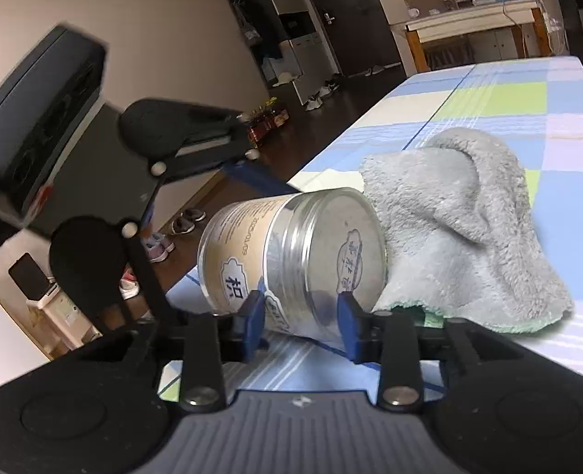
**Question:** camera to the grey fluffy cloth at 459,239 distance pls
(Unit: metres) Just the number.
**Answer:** 0.17

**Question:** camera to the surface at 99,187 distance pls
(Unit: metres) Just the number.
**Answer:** 0.16

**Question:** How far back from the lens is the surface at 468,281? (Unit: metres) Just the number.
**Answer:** 0.16

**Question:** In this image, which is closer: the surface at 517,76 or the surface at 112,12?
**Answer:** surface at 517,76

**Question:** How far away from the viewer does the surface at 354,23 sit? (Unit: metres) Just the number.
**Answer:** 4.24

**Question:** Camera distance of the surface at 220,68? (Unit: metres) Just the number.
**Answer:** 3.11

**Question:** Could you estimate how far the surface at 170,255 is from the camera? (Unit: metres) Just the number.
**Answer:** 2.10

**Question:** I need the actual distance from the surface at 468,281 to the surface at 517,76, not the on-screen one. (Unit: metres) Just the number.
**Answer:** 0.52

